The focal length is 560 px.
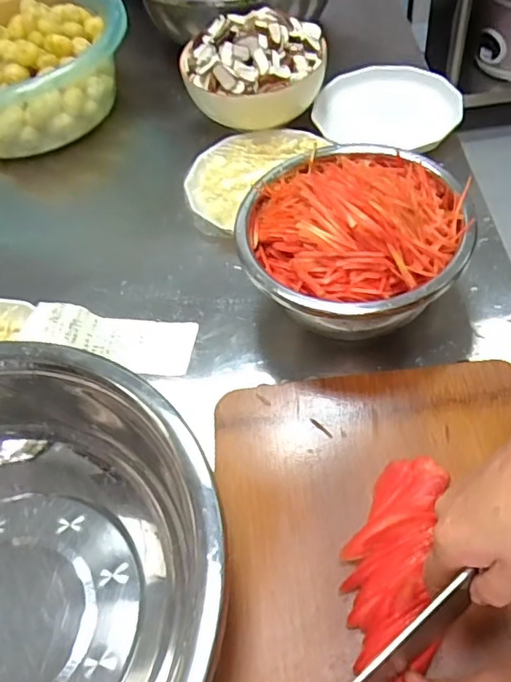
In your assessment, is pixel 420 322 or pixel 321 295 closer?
pixel 321 295

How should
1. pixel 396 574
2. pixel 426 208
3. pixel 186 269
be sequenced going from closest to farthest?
pixel 396 574, pixel 426 208, pixel 186 269

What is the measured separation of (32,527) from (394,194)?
1.464 ft

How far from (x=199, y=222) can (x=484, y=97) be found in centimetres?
129.5

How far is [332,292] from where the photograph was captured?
1.668 feet

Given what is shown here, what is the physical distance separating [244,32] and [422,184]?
0.339 meters

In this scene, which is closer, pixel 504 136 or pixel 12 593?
pixel 12 593

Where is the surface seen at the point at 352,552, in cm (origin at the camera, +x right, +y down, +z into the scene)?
(7.5, 16.5, 42.2)

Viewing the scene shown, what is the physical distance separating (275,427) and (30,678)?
0.909ft

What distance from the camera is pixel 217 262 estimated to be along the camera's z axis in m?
0.679

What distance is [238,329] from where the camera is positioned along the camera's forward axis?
2.035ft

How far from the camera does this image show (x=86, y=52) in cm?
83.7

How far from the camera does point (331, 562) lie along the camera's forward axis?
44.0cm

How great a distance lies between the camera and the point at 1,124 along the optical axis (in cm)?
80.3

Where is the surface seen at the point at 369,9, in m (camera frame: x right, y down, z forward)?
(0.184, -0.521, 0.924)

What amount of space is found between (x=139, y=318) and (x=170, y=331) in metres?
0.040

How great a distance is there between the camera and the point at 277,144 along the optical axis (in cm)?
76.0

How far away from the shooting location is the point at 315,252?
0.520m

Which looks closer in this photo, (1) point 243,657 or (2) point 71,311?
(1) point 243,657

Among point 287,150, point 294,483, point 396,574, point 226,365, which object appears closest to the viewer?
point 396,574

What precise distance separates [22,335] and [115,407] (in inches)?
8.05

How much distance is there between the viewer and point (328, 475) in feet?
1.568

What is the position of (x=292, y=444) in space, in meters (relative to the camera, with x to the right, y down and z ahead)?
(0.034, 0.093, 0.496)
